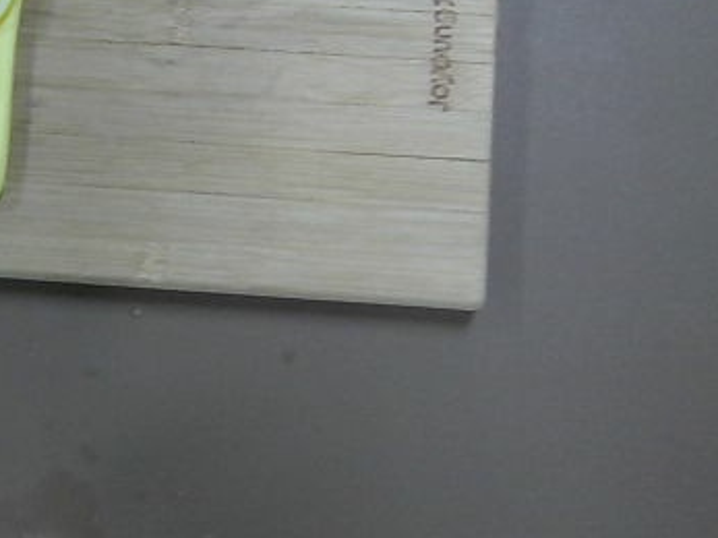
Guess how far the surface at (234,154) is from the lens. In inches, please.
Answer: The camera is 16.5 inches from the surface at (234,154).
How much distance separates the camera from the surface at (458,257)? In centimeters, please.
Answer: 42.0 centimeters from the camera.
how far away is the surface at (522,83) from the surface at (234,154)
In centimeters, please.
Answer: Around 13.7 centimeters.
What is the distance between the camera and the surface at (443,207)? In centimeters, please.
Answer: Looks like 42.2 centimeters.
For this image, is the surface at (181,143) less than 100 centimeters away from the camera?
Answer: yes
